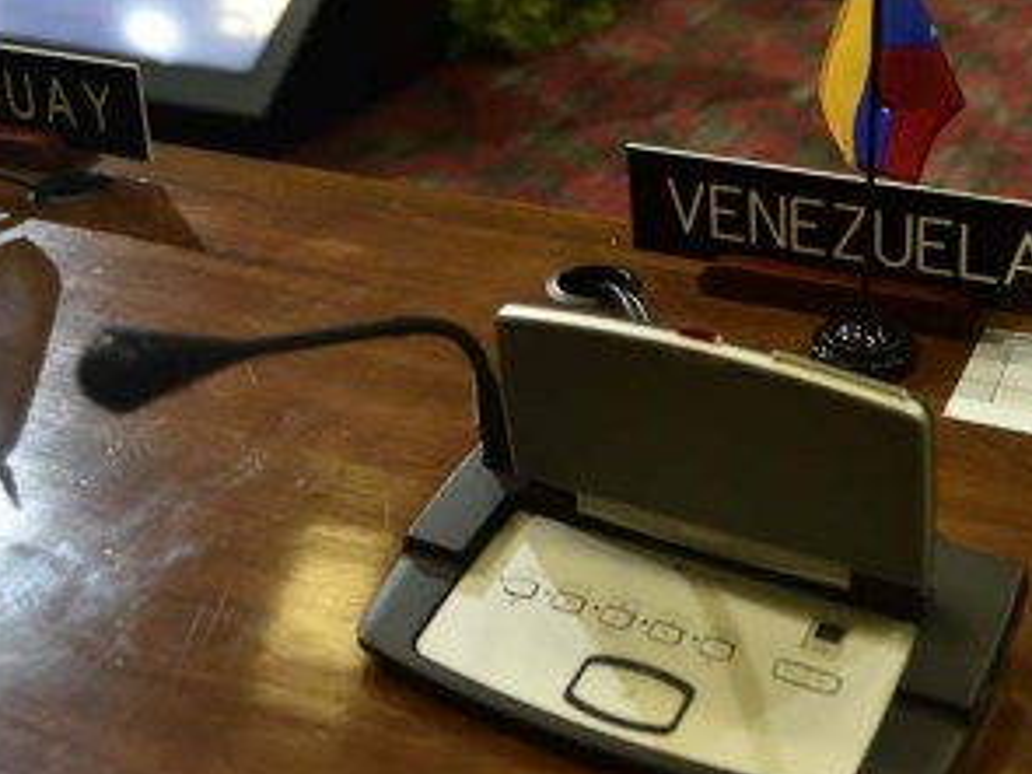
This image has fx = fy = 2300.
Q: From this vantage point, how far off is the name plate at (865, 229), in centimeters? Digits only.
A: 137.1
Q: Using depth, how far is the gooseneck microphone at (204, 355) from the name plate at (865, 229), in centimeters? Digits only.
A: 46.1
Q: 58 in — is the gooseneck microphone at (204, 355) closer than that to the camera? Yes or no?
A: Yes
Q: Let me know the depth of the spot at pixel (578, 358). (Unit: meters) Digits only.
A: 1.099
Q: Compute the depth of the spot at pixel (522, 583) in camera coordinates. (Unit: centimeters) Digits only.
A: 113.1
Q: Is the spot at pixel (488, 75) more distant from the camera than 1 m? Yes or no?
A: Yes
